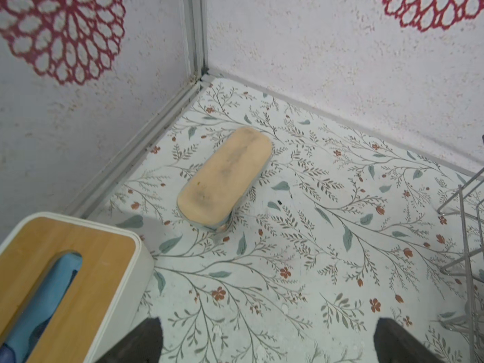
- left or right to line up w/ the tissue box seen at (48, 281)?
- I'd say left.
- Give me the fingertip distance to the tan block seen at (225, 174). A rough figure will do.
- About 10 in straight-line.
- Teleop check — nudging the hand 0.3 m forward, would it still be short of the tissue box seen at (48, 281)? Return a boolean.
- False
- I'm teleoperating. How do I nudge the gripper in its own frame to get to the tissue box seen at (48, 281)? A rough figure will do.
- Go 8 in left, 3 in down and 4 in forward.
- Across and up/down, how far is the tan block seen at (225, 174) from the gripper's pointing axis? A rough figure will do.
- Aligning the claw with the tan block seen at (225, 174) in the tool frame takes 2 in left and 1 in down.
